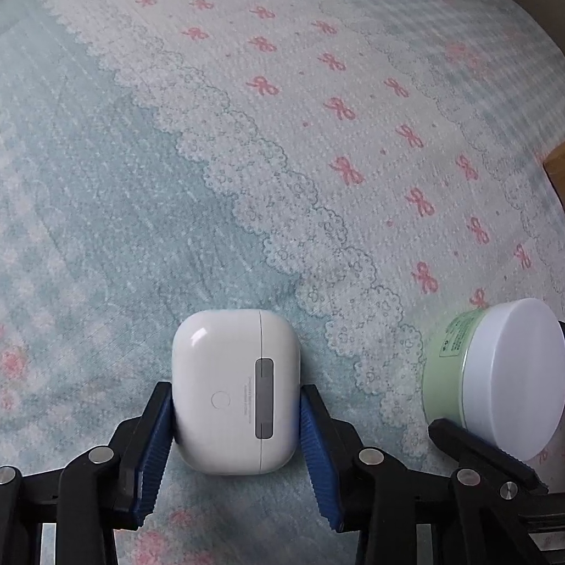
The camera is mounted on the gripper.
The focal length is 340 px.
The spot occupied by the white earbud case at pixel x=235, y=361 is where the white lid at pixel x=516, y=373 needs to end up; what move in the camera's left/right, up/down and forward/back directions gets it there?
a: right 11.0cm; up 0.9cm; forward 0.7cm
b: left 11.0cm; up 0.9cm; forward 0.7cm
b

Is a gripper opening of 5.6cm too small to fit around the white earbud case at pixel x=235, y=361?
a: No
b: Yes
a

